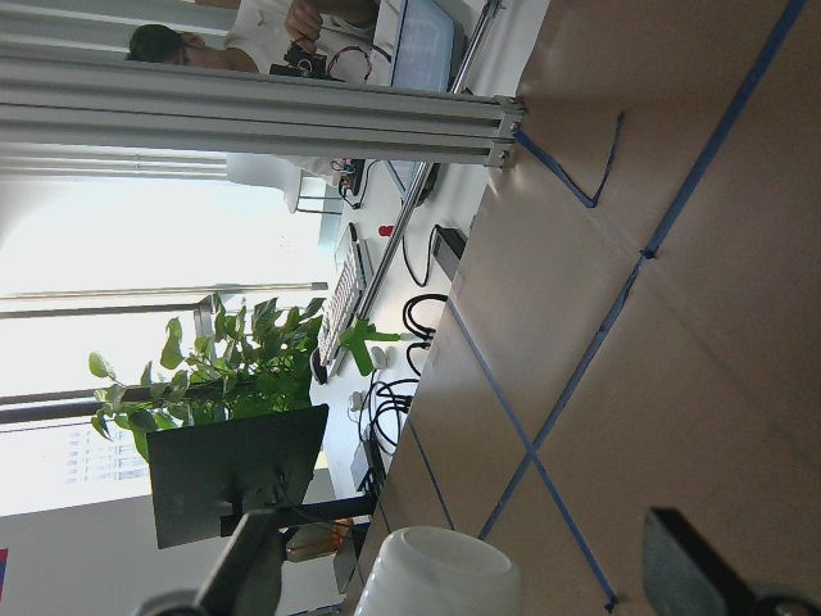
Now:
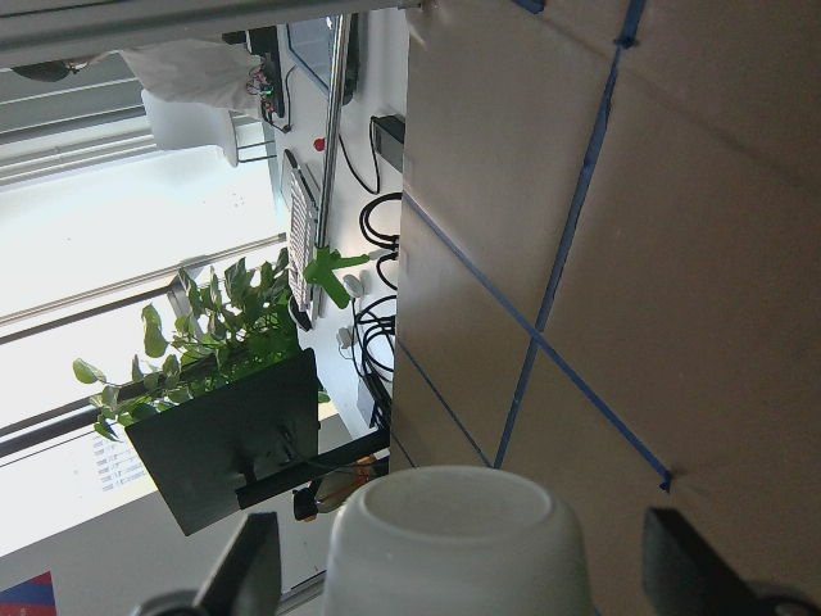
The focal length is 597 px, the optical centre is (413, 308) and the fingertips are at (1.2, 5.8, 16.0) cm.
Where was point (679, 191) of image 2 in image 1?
[665, 374]
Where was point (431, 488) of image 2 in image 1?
[442, 540]
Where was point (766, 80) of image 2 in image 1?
[740, 316]
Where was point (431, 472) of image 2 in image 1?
[441, 531]
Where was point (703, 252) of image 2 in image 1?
[674, 425]
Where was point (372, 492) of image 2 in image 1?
[407, 532]
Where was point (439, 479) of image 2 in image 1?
[447, 537]
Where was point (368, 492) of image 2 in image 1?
[405, 532]
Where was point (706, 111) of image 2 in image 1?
[695, 322]
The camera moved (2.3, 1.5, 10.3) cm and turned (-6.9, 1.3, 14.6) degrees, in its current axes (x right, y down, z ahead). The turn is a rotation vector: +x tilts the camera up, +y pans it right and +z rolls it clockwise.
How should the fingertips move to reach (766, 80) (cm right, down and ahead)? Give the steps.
In image 1: (740, 316)
Lens distortion: small
Without the rotation = (740, 316) rotated by (6.9, -1.3, -14.6) degrees = (709, 164)
Shift in y = 164 - 80 = 84 px
Pixels from centre = 164 - 308 = -144 px
Depth = (focal length * move down - pixels from centre * move ahead) / shift = (597 * 1.5 - (-144) * 10.3) / 84 = (895.5 - (-1483.2)) / 84 = 2378.7 / 84 = 28.3 cm
Right of the camera = (x - centre x) * depth / focal length = (766 - 413) * 28.3 / 597 = 16.7 cm
Down from the camera = (y - centre y) * depth / focal length = (80 - 308) * 28.3 / 597 = -10.8 cm
Offset = (right, down, depth) - fingertips = (16.7, -10.8, 28.3) - (1.2, 5.8, 16.0) = (15.5, -16.6, 12.3) cm
Would closing now pinch that exact spot? no
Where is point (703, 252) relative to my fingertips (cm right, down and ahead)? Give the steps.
In image 1: (674, 425)
Lens distortion: small
Without the rotation = (674, 425) rotated by (6.9, -1.3, -14.6) degrees = (667, 286)
Shift in x = 667 - 703 = -36 px
Pixels from centre = 667 - 413 = 254 px
Depth = (focal length * move right - pixels from centre * move ahead) / shift = (597 * 2.3 - 254 * 10.3) / (-36) = (1373.1 - 2616.2) / (-36) = -1243.1 / (-36) = 34.5 cm
Right of the camera = (x - centre x) * depth / focal length = (703 - 413) * 34.5 / 597 = 16.8 cm
Down from the camera = (y - centre y) * depth / focal length = (252 - 308) * 34.5 / 597 = -3.2 cm
Offset = (right, down, depth) - fingertips = (16.8, -3.2, 34.5) - (1.2, 5.8, 16.0) = (15.6, -9.0, 18.5) cm
Would closing now pinch that exact spot? no
